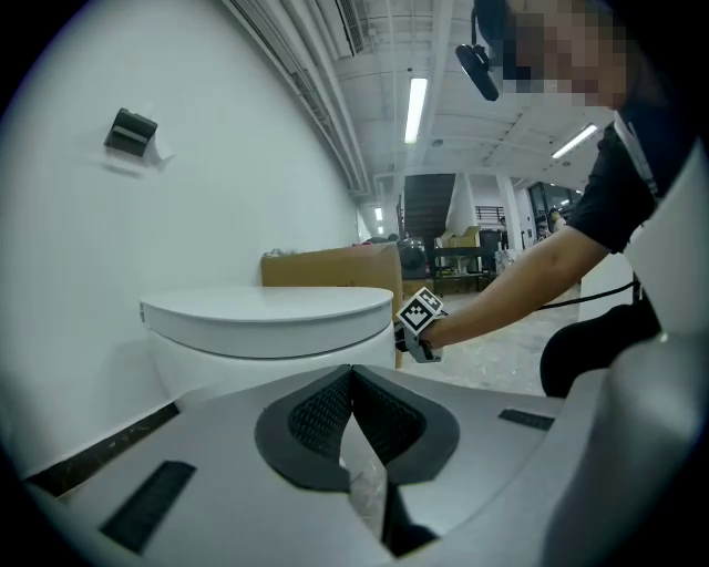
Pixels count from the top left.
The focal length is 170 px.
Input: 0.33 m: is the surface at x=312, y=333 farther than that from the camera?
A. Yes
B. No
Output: B. No
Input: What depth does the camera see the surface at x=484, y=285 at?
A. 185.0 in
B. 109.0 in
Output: B. 109.0 in
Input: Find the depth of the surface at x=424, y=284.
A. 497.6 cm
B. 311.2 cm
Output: B. 311.2 cm
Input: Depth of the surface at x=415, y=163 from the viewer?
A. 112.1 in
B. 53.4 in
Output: A. 112.1 in
